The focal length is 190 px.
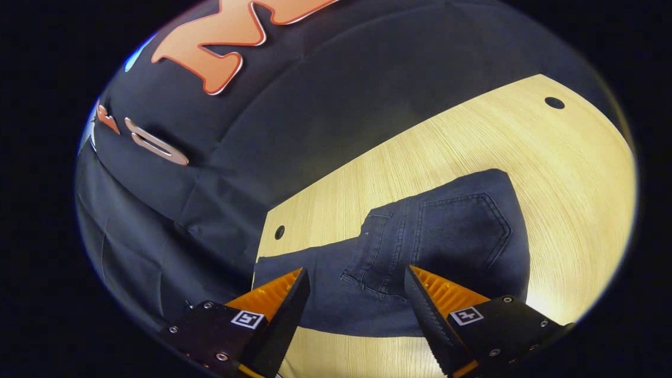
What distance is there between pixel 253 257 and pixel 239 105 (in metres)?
0.73

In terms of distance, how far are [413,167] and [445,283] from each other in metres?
0.28

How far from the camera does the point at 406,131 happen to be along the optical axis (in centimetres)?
40.9

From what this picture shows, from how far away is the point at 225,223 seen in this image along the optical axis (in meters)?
0.69

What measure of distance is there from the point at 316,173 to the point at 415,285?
446 millimetres

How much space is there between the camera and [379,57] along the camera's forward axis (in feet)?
0.81

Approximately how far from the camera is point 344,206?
0.41 meters

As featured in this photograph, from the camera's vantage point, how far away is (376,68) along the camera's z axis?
0.875ft

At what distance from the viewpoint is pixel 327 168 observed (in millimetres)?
504

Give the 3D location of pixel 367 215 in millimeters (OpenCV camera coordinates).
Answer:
(54, 51, 315)

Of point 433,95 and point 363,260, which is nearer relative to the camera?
point 363,260

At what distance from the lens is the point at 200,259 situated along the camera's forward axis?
23.86 inches

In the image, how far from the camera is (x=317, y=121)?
370mm

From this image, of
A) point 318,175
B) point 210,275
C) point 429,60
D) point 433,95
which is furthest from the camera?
point 210,275

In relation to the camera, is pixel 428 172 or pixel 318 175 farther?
pixel 318 175

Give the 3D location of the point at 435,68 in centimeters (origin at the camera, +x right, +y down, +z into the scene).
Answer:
(18.3, -26.6, 25.4)

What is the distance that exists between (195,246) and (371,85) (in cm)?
90.4

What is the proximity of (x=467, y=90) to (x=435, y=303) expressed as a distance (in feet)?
1.46

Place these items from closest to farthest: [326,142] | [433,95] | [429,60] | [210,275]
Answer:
[429,60], [433,95], [326,142], [210,275]

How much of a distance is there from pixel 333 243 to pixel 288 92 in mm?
340

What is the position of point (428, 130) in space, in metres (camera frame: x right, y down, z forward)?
(0.201, -0.148, 0.360)

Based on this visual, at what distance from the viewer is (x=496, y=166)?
21.2cm
